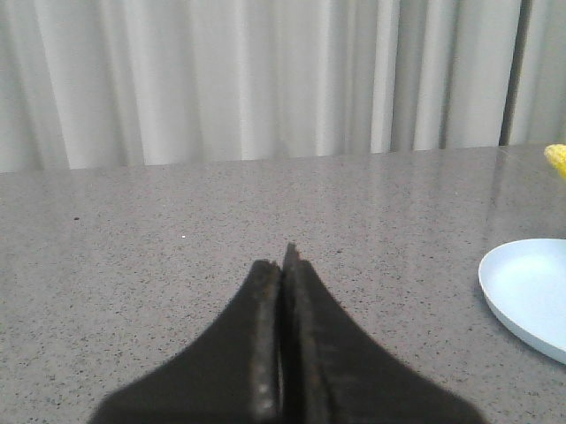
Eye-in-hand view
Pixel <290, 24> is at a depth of 73.2 centimetres.
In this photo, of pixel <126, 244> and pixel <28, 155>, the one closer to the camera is pixel <126, 244>.
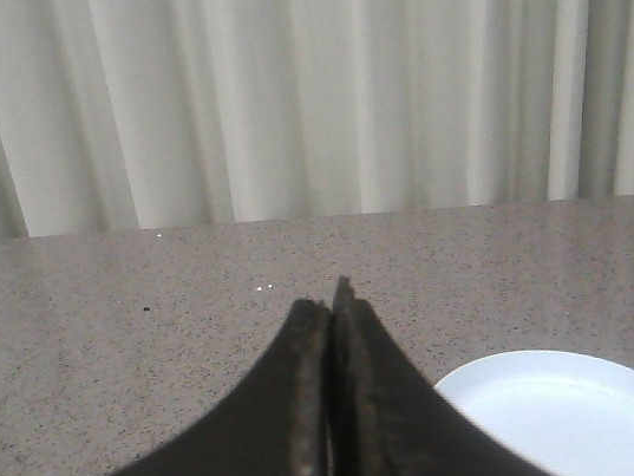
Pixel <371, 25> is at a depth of 66.7 centimetres.
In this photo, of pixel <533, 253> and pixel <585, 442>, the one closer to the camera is pixel <585, 442>.
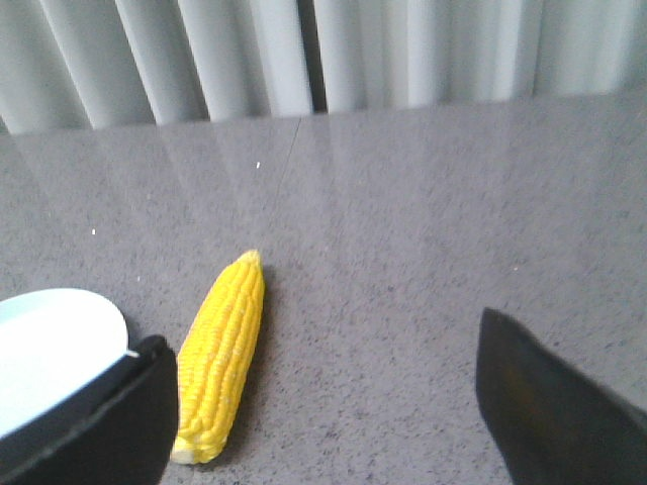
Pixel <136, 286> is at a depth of 45.6 centimetres.
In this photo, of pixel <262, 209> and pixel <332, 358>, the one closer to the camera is pixel <332, 358>.
